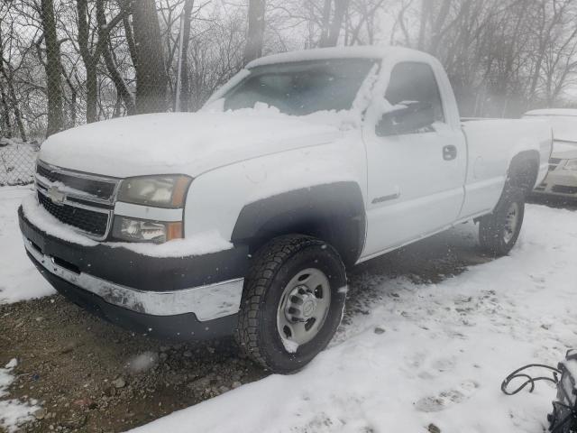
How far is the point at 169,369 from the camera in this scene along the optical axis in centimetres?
245

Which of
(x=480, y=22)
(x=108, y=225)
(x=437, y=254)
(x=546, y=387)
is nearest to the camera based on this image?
(x=108, y=225)

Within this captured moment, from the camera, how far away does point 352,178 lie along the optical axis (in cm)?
251

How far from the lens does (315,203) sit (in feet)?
7.66

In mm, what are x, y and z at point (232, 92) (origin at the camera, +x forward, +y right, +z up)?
(3719, -494, 1086)

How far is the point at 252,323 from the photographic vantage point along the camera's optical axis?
2125mm

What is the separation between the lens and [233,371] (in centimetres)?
246

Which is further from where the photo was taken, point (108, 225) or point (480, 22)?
point (480, 22)

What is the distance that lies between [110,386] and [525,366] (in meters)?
2.23

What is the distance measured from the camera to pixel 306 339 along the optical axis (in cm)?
245

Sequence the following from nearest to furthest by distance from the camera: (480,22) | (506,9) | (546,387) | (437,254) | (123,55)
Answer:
1. (546,387)
2. (437,254)
3. (123,55)
4. (506,9)
5. (480,22)

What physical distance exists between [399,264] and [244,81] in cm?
233

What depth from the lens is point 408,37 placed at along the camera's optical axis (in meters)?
22.2

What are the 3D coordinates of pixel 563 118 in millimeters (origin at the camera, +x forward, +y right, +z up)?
(8422, 5465, 1941)

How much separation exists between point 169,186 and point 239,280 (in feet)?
1.81

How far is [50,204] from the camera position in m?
2.36

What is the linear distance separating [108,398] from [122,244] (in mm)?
897

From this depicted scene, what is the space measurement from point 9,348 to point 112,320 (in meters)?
1.09

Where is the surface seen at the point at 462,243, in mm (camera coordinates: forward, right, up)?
(5145, 2114, -322)

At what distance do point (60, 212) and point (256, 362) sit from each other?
1309 mm

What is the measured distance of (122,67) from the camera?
1147cm

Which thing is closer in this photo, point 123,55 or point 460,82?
point 123,55
